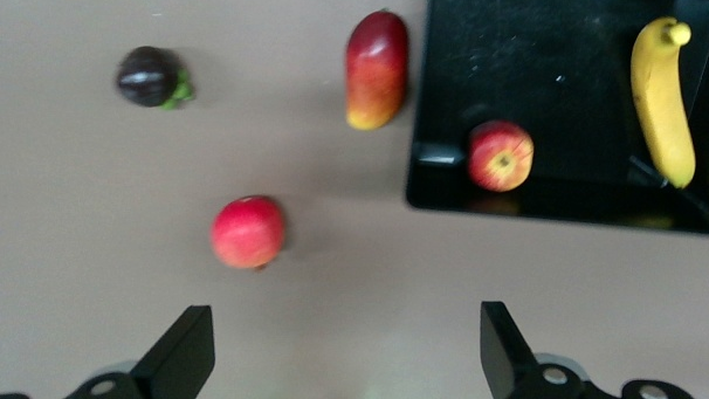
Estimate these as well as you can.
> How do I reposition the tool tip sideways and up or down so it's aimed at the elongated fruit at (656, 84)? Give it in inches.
Right: 11.2 inches / up: 3.7 inches
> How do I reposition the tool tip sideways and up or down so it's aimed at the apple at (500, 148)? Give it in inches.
Right: 5.2 inches / up: 1.2 inches
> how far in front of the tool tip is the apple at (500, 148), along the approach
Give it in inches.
Around 11.5 inches
